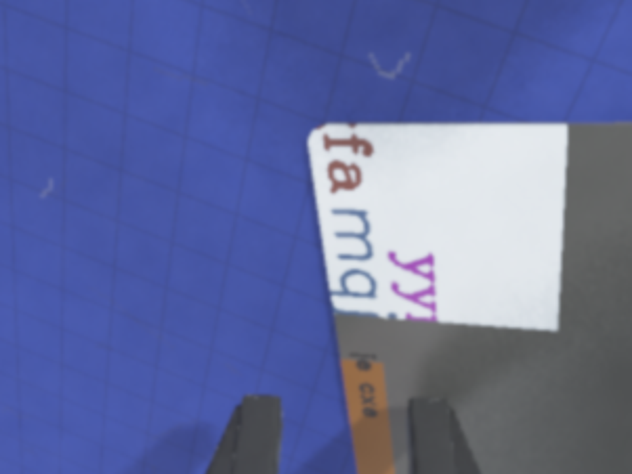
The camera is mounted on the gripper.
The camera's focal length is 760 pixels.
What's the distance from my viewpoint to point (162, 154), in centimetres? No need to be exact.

12 centimetres.

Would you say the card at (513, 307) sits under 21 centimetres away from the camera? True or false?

True.

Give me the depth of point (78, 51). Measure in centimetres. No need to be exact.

12 centimetres.

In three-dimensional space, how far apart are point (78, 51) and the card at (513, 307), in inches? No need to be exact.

3 inches.

